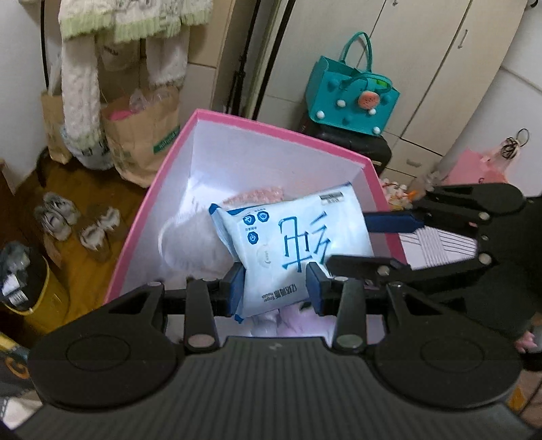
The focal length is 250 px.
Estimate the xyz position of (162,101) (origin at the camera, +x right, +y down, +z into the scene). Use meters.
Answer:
(-0.408, -0.394, 0.808)

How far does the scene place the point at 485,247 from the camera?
0.352ft

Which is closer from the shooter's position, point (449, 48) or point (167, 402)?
point (167, 402)

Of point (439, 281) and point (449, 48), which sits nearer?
point (439, 281)

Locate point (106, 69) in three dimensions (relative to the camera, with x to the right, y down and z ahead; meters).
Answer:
(-0.747, -0.625, 0.822)

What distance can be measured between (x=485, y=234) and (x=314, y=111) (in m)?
0.761

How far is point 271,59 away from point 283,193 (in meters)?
0.514

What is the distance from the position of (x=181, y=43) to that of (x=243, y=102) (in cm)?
47.1

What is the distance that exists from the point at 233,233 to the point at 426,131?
1.228 metres

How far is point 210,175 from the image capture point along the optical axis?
0.305 metres

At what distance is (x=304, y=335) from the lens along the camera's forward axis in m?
0.207

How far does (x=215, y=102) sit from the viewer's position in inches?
42.48

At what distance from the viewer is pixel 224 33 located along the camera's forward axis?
815 mm

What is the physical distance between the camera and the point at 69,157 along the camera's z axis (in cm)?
87.0

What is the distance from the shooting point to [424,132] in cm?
103.7

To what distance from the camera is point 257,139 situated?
0.267 metres

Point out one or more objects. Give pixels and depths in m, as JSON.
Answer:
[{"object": "light blue soft wipes pack", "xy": [291, 244], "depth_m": 0.173}, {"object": "teal bag", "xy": [352, 95], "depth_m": 0.747}, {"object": "pink box", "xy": [163, 169], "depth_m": 0.176}, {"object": "black suitcase", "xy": [359, 146], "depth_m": 0.848}]
